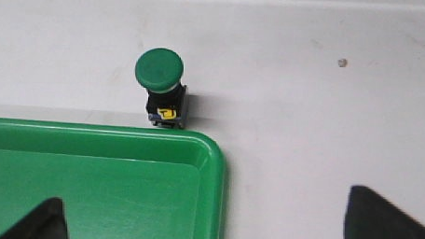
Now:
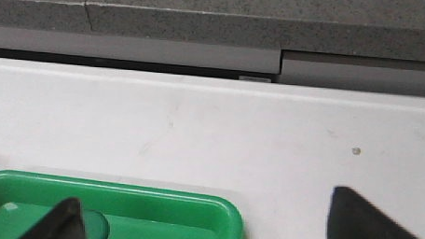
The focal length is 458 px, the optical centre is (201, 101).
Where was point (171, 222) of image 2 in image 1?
[150, 159]
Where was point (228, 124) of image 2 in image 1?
[203, 41]
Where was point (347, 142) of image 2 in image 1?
[332, 53]
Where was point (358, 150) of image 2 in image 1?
[344, 62]
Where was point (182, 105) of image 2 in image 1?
[151, 21]
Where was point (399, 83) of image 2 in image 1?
out of view
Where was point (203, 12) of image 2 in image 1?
out of view
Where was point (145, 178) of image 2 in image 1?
[118, 111]
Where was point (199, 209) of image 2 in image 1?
[178, 146]
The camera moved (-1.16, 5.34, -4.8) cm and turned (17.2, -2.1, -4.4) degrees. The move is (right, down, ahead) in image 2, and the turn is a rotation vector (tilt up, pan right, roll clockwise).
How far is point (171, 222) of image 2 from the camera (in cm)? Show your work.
Same point in image 1: (150, 159)
Lens distortion: small
With the camera's turn undone = (150, 159) rotated by (-17.2, 2.1, 4.4) degrees = (153, 304)
Shift in y = 304 - 222 = 82 px
Pixels from centre = 304 - 101 = 203 px
Depth = (focal length × move down - pixels from centre × move ahead) / shift = (458 × 5.34 - 203 × (-4.8)) / 82 = (2445.72 - (-974.4)) / 82 = 3420.12 / 82 = 41.7 cm
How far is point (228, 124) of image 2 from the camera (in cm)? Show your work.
Same point in image 1: (203, 41)
Lens distortion: small
With the camera's turn undone = (203, 41) rotated by (-17.2, 2.1, 4.4) degrees = (219, 180)
Shift in y = 180 - 124 = 56 px
Pixels from centre = 180 - 101 = 79 px
Depth = (focal length × move down - pixels from centre × move ahead) / shift = (458 × 5.34 - 79 × (-4.8)) / 56 = (2445.72 - (-379.2)) / 56 = 2824.92 / 56 = 50.4 cm
